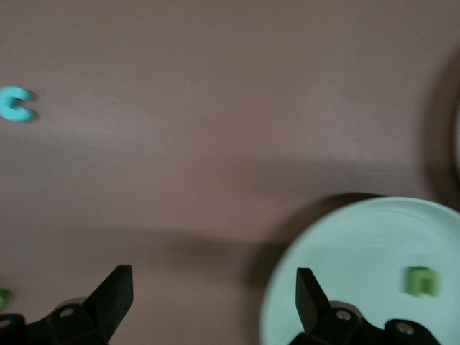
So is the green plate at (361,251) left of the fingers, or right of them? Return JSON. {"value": "right"}
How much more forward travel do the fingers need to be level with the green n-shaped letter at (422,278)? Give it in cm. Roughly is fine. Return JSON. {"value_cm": 7}
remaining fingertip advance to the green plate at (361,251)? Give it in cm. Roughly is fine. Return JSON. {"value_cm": 7}
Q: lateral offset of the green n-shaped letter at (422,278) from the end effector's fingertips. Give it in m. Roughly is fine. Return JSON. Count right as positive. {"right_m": 0.17}
